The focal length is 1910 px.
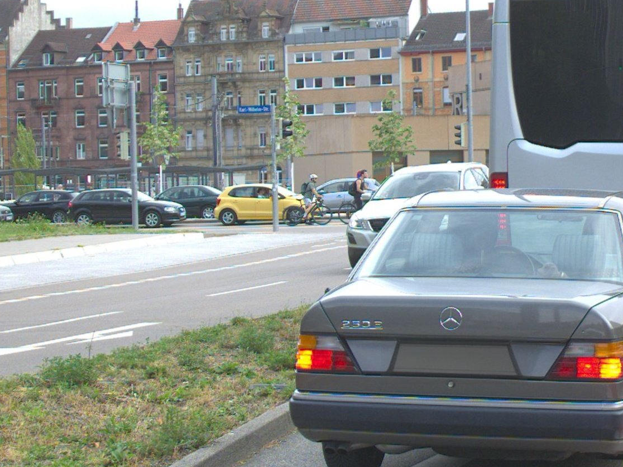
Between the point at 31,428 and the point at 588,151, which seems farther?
the point at 588,151

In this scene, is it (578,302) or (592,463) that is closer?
(578,302)

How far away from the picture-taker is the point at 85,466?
374 inches

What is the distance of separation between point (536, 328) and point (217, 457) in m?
2.19

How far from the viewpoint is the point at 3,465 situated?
31.4 feet

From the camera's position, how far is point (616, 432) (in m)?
8.03

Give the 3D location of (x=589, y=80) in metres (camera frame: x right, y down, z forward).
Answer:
(2.07, -1.13, 14.19)

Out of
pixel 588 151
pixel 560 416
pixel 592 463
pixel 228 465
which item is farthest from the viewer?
pixel 588 151

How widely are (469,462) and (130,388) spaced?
5.11 m

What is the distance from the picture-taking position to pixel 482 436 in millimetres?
8275

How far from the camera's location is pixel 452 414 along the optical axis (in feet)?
27.0

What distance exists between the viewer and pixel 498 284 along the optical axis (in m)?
9.06

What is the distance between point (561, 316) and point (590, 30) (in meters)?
6.47

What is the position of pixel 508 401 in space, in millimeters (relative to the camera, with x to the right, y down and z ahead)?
(843, 719, 8194)

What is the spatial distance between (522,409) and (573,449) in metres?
0.27

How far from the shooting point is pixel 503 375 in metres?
8.26

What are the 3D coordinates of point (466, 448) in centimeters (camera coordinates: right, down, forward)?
(67, 93, 829)

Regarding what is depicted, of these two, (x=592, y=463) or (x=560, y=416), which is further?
(x=592, y=463)

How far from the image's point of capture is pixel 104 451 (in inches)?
399

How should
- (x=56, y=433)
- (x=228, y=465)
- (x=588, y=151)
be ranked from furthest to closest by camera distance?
(x=588, y=151) > (x=56, y=433) > (x=228, y=465)

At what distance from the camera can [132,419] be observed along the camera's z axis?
37.9ft

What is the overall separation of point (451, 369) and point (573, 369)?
542mm

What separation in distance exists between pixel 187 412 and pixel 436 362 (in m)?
3.75
